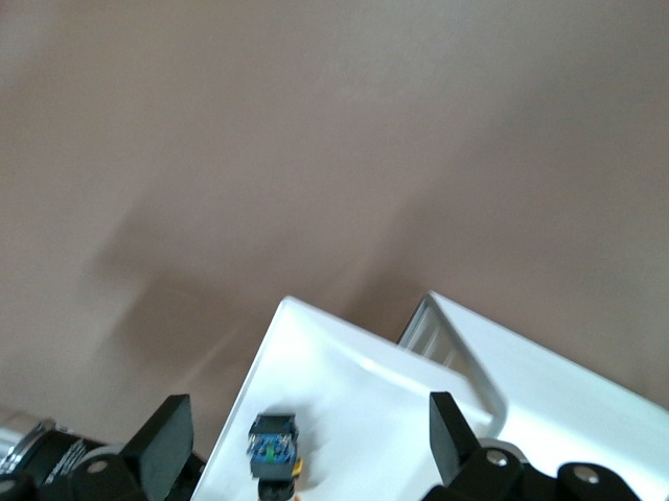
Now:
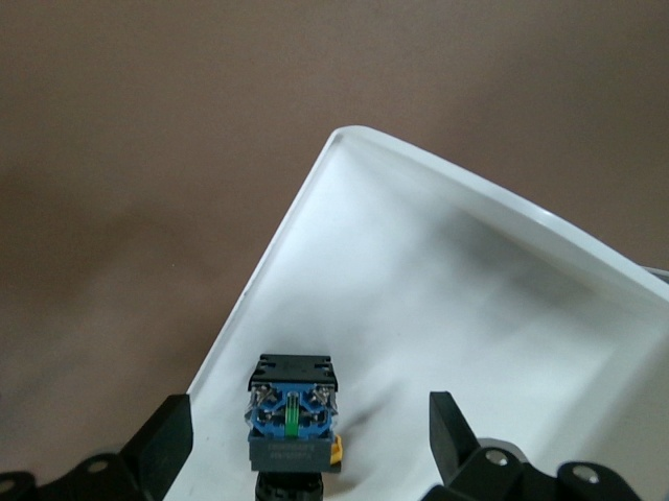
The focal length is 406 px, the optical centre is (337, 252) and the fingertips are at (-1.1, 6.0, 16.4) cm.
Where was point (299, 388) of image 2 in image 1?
[273, 436]
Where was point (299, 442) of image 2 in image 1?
[274, 464]
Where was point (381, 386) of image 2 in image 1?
[326, 430]
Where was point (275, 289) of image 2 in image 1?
[261, 380]
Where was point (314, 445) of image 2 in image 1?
[282, 465]
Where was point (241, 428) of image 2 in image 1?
[247, 456]
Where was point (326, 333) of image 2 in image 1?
[292, 401]
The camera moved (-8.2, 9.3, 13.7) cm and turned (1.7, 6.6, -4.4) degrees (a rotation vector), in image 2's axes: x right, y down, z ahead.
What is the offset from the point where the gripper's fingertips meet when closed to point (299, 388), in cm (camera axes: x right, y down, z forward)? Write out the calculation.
Same point in image 1: (273, 436)
Lens distortion: small
Without the rotation = (273, 436) rotated by (-1.7, -6.6, 4.4) degrees = (208, 449)
Disparity in x = 208 - 299 = -91 px
Pixels from centre = 208 - 337 = -129 px
Depth = (focal length · move right - pixels from centre · move ahead) / disparity = (406 · (-8.2) - (-129) · 13.7) / (-91) = (-3329.2 - (-1767.3)) / (-91) = -1561.9 / (-91) = 17.2 cm
Right of the camera = (x - centre x) · depth / focal length = (299 - 337) · 17.2 / 406 = -1.6 cm
Down from the camera = (y - centre y) · depth / focal length = (388 - 252) · 17.2 / 406 = 5.8 cm
Offset = (right, down, depth) - fingertips = (-1.6, 5.8, 17.2) - (-1.1, 6.0, 16.4) = (-0.5, -0.2, 0.8) cm
If I closed now, would that point be between the fingertips? maybe
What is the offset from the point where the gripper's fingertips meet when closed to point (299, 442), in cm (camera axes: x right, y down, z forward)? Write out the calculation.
Same point in image 1: (274, 464)
Lens distortion: small
Without the rotation = (274, 464) rotated by (-1.7, -6.6, 4.4) degrees = (206, 478)
Disparity in x = 206 - 299 = -93 px
Pixels from centre = 206 - 337 = -131 px
Depth = (focal length · move right - pixels from centre · move ahead) / disparity = (406 · (-8.2) - (-131) · 13.7) / (-93) = (-3329.2 - (-1794.7)) / (-93) = -1534.5 / (-93) = 16.5 cm
Right of the camera = (x - centre x) · depth / focal length = (299 - 337) · 16.5 / 406 = -1.5 cm
Down from the camera = (y - centre y) · depth / focal length = (442 - 252) · 16.5 / 406 = 7.7 cm
Offset = (right, down, depth) - fingertips = (-1.5, 7.7, 16.5) - (-1.1, 6.0, 16.4) = (-0.4, 1.7, 0.1) cm
If I closed now, would that point be between the fingertips? no
